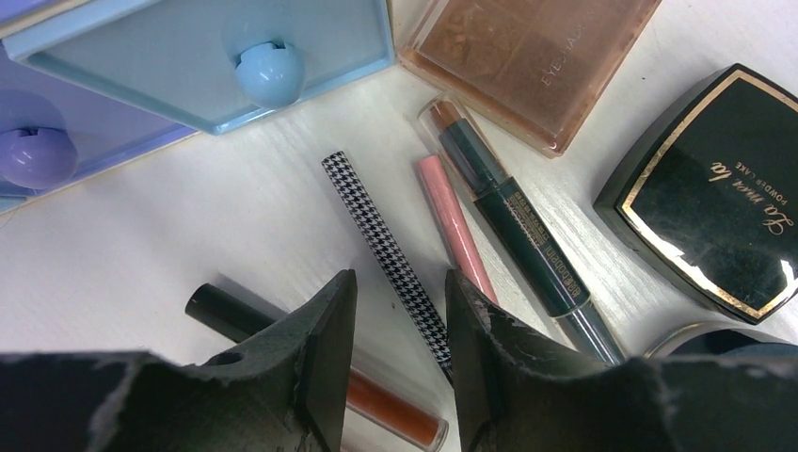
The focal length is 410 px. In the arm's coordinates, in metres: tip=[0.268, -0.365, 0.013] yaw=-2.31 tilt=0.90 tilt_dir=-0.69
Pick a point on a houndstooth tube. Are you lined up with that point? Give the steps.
Houndstooth tube: pixel (381, 240)
Where the gripper would land, going straight down: (400, 277)
Error right in the image ≈ -0.006 m
Error up in the image ≈ 0.014 m
Image right, in the arm's axes = (cos(yaw), sin(yaw)) = (cos(-2.31), sin(-2.31)) = (-0.674, -0.739)
Image up, in the arm's axes = (-sin(yaw), cos(yaw)) = (0.739, -0.674)
Move = error right × image right + error up × image up = -0.006 × (-0.674, -0.739) + 0.014 × (0.739, -0.674) = (0.014, -0.005) m
Target = tip + move = (0.268, -0.365) + (0.014, -0.005) = (0.282, -0.370) m
Length of the move = √(0.014² + (-0.005)²) = 0.015 m
Lined up (within 0.02 m)? 0.015 < 0.02, so yes
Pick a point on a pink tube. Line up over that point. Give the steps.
Pink tube: pixel (452, 221)
Where the gripper would land, going straight down: (400, 277)
Error right in the image ≈ 0.019 m
Error up in the image ≈ 0.021 m
Image right, in the arm's axes = (cos(yaw), sin(yaw)) = (cos(-2.31), sin(-2.31)) = (-0.674, -0.739)
Image up, in the arm's axes = (-sin(yaw), cos(yaw)) = (0.739, -0.674)
Move = error right × image right + error up × image up = 0.019 × (-0.674, -0.739) + 0.021 × (0.739, -0.674) = (0.003, -0.028) m
Target = tip + move = (0.268, -0.365) + (0.003, -0.028) = (0.271, -0.393) m
Length of the move = √(0.003² + (-0.028)²) = 0.028 m
Lined up before moving (within 0.02 m)? 0.028 ≥ 0.02, so no
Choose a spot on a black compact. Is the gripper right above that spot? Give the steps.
Black compact: pixel (715, 188)
Where the gripper would land, going straight down: (400, 277)
Error right in the image ≈ 0.103 m
Error up in the image ≈ 0.031 m
Image right, in the arm's axes = (cos(yaw), sin(yaw)) = (cos(-2.31), sin(-2.31)) = (-0.674, -0.739)
Image up, in the arm's axes = (-sin(yaw), cos(yaw)) = (0.739, -0.674)
Move = error right × image right + error up × image up = 0.103 × (-0.674, -0.739) + 0.031 × (0.739, -0.674) = (-0.047, -0.097) m
Target = tip + move = (0.268, -0.365) + (-0.047, -0.097) = (0.221, -0.462) m
Length of the move = √((-0.047)² + (-0.097)²) = 0.108 m
Lined up (within 0.02 m)? 0.108 ≥ 0.02, so no
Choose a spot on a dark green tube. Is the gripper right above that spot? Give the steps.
Dark green tube: pixel (513, 226)
Where the gripper would land, going straight down: (400, 277)
Error right in the image ≈ 0.040 m
Error up in the image ≈ 0.019 m
Image right, in the arm's axes = (cos(yaw), sin(yaw)) = (cos(-2.31), sin(-2.31)) = (-0.674, -0.739)
Image up, in the arm's axes = (-sin(yaw), cos(yaw)) = (0.739, -0.674)
Move = error right × image right + error up × image up = 0.040 × (-0.674, -0.739) + 0.019 × (0.739, -0.674) = (-0.013, -0.042) m
Target = tip + move = (0.268, -0.365) + (-0.013, -0.042) = (0.255, -0.407) m
Length of the move = √((-0.013)² + (-0.042)²) = 0.044 m
Lined up (within 0.02 m)? 0.044 ≥ 0.02, so no
